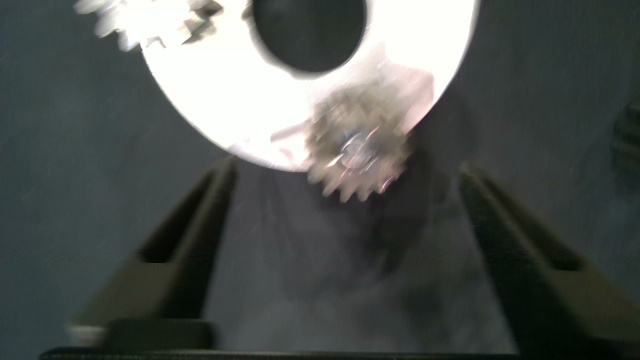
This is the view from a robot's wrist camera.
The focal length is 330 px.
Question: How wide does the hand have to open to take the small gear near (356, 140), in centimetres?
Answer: roughly 3.5 cm

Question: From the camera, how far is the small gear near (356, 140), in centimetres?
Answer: Looks like 11.2 cm.

